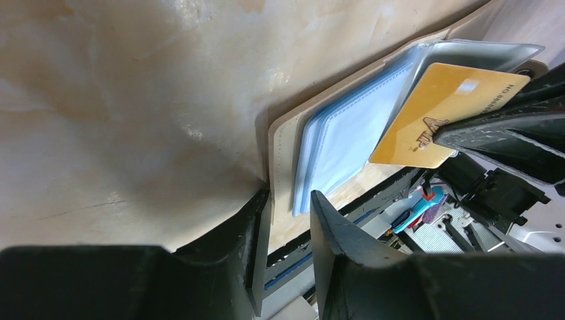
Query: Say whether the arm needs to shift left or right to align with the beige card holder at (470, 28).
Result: right
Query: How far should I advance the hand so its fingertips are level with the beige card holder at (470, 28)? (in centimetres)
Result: approx. 7.5 cm
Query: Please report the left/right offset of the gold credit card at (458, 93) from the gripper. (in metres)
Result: 0.092 m right
